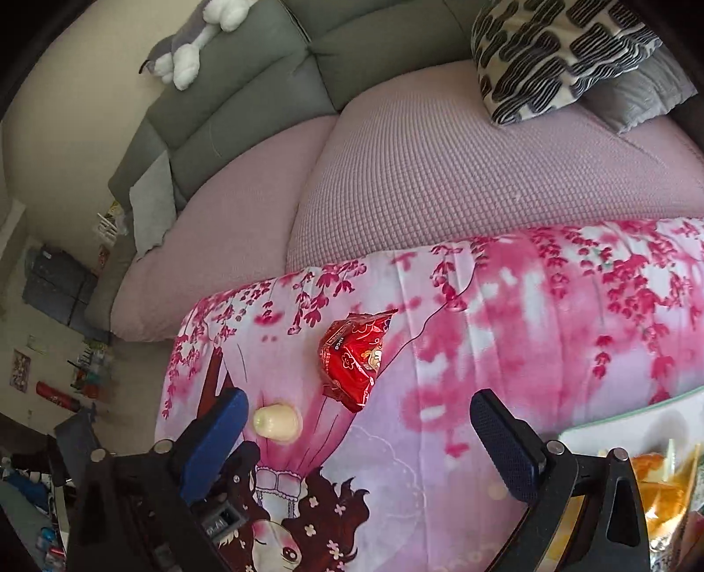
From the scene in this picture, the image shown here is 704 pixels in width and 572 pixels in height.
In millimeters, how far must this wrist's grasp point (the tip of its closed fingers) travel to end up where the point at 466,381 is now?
96

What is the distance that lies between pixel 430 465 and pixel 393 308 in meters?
0.134

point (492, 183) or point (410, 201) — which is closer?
point (492, 183)

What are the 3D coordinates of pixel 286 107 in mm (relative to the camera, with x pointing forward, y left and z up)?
(602, 206, 590)

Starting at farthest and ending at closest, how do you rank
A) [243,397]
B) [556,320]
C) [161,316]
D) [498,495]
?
[161,316]
[556,320]
[498,495]
[243,397]

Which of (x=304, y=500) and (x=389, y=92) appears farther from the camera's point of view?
(x=389, y=92)

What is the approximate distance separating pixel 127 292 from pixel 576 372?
1.474m

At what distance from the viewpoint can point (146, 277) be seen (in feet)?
2.569

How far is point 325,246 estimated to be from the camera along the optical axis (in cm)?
33.7

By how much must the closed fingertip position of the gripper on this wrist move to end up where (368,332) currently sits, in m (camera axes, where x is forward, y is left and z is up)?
(0.061, -0.007, 0.021)

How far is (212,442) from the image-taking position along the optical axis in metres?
0.076

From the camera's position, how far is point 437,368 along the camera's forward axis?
19.8cm

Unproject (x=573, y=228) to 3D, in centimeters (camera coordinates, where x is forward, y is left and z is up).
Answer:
(18.0, -19.7, 7.5)

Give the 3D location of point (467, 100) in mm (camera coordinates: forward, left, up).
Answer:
(286, -163, 312)

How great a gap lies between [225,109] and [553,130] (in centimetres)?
91.8

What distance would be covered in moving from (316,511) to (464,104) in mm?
523

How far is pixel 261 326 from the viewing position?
31.0 centimetres

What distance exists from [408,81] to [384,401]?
62.3cm

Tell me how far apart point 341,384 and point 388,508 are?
0.108 meters

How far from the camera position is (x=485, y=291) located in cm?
19.9

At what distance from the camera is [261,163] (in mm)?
593

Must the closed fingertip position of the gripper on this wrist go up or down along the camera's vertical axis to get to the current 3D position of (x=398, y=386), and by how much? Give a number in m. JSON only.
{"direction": "down", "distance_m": 0.024}

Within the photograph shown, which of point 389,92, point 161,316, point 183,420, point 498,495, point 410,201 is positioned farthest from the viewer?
point 161,316

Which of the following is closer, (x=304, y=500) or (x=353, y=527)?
(x=353, y=527)

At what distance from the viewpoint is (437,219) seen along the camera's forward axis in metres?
0.260

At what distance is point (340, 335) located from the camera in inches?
7.94

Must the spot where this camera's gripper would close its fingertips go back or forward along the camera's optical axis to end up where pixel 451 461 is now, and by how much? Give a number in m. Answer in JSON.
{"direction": "forward", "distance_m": 0.034}
